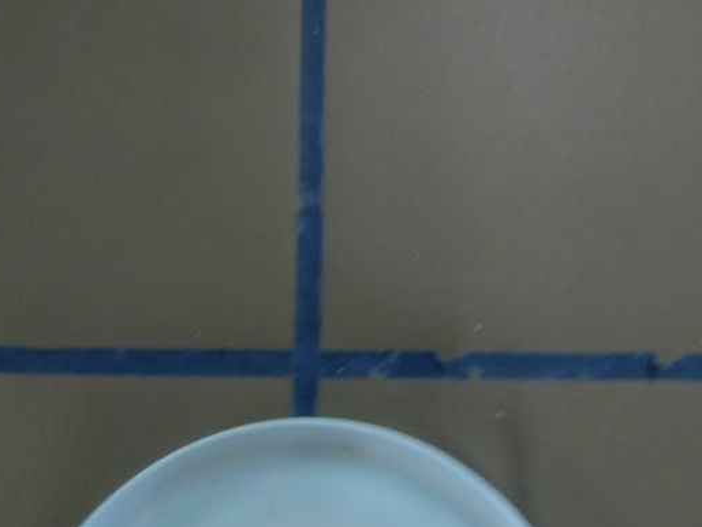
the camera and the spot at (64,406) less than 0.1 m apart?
no

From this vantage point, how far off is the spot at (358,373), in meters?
0.234 m

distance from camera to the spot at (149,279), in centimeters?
24.0 cm

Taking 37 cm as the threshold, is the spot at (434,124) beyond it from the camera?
no

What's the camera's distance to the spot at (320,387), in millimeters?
233 mm

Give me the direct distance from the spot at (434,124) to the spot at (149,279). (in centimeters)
12.5 cm

